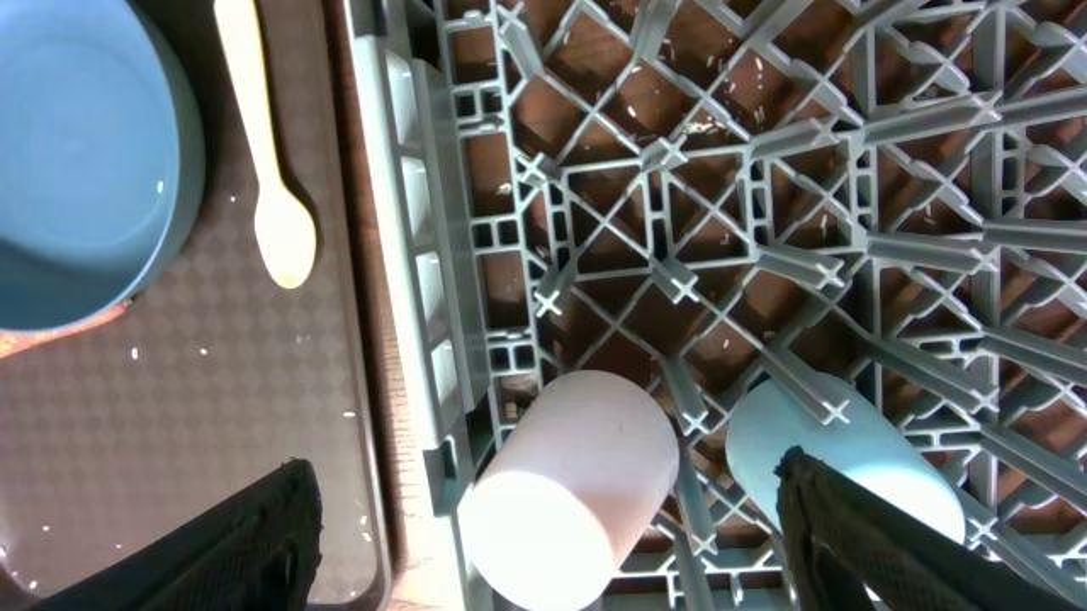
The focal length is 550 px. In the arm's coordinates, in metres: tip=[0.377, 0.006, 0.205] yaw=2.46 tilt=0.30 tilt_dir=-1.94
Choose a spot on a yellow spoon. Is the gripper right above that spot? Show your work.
Yellow spoon: at (284, 221)
Where the gripper would land: (575, 312)
Error right in the picture ≈ -0.163 m
Error up in the picture ≈ 0.048 m
Picture right, in the arm's axes = (cos(yaw), sin(yaw)) = (cos(2.46), sin(2.46)) = (-0.777, 0.630)
Picture up, in the arm's axes = (-sin(yaw), cos(yaw)) = (-0.630, -0.777)
Move = error right × picture right + error up × picture up = -0.163 × (-0.777, 0.630) + 0.048 × (-0.630, -0.777) = (0.096, -0.140) m
Goal = tip + move = (0.377, 0.006) + (0.096, -0.140) = (0.473, -0.134) m
Length of the move = √(0.096² + (-0.140)²) = 0.170 m
Lined up (within 0.02 m)? 0.170 ≥ 0.02, so no
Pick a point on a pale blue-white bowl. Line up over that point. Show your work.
Pale blue-white bowl: at (99, 116)
Where the gripper would land: (575, 312)
Error right in the picture ≈ -0.272 m
Error up in the picture ≈ 0.107 m
Picture right, in the arm's axes = (cos(yaw), sin(yaw)) = (cos(2.46), sin(2.46)) = (-0.777, 0.630)
Picture up, in the arm's axes = (-sin(yaw), cos(yaw)) = (-0.630, -0.777)
Move = error right × picture right + error up × picture up = -0.272 × (-0.777, 0.630) + 0.107 × (-0.630, -0.777) = (0.144, -0.254) m
Goal = tip + move = (0.377, 0.006) + (0.144, -0.254) = (0.521, -0.248) m
Length of the move = √(0.144² + (-0.254)²) = 0.292 m
Lined up to begin with (within 0.02 m)? 0.292 ≥ 0.02, so no
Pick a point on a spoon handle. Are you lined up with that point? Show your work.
Spoon handle: at (247, 56)
Where the gripper would land: (575, 312)
Error right in the picture ≈ -0.178 m
Error up in the picture ≈ 0.135 m
Picture right, in the arm's axes = (cos(yaw), sin(yaw)) = (cos(2.46), sin(2.46)) = (-0.777, 0.630)
Picture up, in the arm's axes = (-sin(yaw), cos(yaw)) = (-0.630, -0.777)
Move = error right × picture right + error up × picture up = -0.178 × (-0.777, 0.630) + 0.135 × (-0.630, -0.777) = (0.053, -0.217) m
Goal = tip + move = (0.377, 0.006) + (0.053, -0.217) = (0.430, -0.211) m
Length of the move = √(0.053² + (-0.217)²) = 0.223 m
Lined up (within 0.02 m)? 0.223 ≥ 0.02, so no
